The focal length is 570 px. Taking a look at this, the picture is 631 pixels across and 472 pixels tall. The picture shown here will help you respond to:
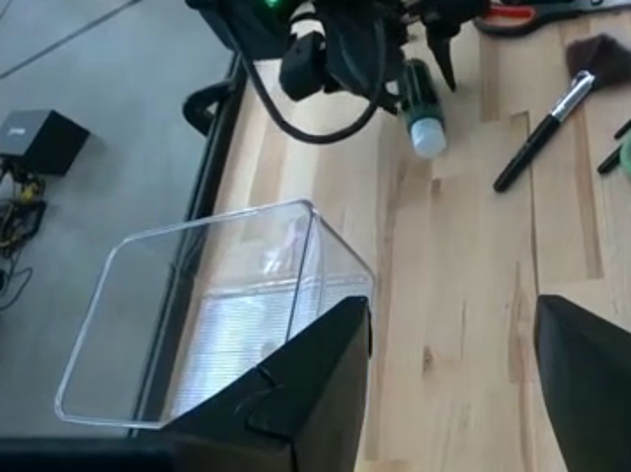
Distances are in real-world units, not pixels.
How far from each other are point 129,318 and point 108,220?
2.231m

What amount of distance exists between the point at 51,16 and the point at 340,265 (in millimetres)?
4705

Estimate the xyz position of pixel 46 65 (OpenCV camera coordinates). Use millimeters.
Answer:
(-1785, -1152, 4082)

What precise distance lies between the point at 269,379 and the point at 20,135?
11.210 feet

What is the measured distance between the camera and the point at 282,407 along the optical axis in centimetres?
6.6

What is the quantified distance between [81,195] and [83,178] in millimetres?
132

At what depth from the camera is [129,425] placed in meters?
0.535

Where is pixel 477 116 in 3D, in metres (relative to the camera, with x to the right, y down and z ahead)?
(0.138, -0.102, 0.470)

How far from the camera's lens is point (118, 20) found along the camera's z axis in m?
3.712

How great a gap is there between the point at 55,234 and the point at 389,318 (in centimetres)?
277.8

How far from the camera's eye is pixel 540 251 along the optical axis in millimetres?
380

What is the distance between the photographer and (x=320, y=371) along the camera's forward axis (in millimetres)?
75

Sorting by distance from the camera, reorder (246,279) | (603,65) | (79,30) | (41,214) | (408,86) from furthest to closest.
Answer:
1. (79,30)
2. (41,214)
3. (246,279)
4. (408,86)
5. (603,65)

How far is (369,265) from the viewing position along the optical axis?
47.5cm

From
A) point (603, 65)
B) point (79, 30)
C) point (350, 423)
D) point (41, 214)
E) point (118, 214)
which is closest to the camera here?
point (350, 423)

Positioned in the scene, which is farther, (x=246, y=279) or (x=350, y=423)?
(x=246, y=279)

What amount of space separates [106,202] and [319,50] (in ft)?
8.062

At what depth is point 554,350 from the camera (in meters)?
0.091

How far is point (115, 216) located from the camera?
2643 millimetres

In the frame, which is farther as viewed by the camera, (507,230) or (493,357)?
(507,230)

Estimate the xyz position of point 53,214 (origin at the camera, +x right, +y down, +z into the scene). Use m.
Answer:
(-1.267, -0.107, 3.006)

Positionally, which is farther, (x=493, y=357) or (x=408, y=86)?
(x=408, y=86)

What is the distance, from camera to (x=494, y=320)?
380 millimetres
